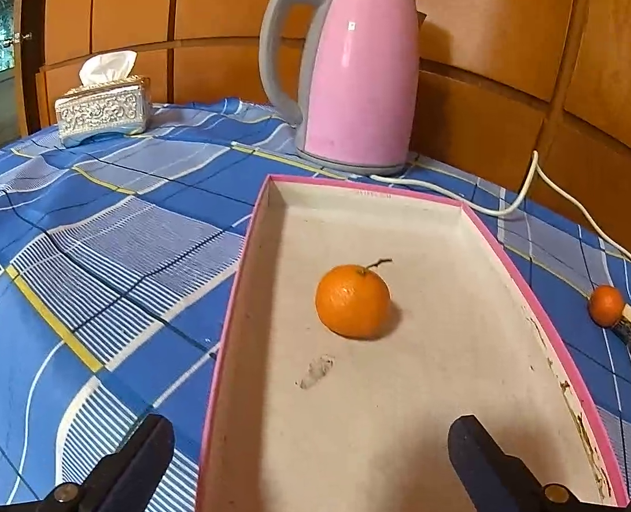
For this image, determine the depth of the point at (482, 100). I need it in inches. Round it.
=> Approx. 18 inches
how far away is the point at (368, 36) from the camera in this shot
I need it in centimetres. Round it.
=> Approx. 33 centimetres
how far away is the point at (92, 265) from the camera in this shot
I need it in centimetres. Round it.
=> Approx. 23 centimetres
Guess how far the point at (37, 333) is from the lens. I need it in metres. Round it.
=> Approx. 0.17 metres
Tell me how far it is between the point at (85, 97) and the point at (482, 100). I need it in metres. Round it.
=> Approx. 0.63 metres
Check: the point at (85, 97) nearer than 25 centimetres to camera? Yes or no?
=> No
